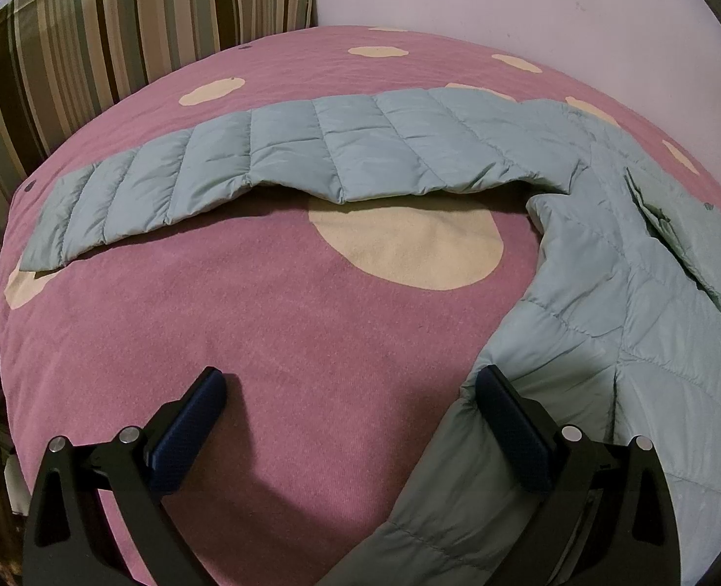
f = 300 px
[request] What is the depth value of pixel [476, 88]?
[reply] 12.1 in
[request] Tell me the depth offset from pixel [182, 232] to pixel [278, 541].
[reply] -3.0 in
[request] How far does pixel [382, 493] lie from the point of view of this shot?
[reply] 3.3 in
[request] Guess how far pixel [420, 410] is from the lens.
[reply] 4.0 in
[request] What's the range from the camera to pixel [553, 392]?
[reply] 3.8 in
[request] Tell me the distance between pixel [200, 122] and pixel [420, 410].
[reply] 12.9 in
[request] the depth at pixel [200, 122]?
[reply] 9.8 in
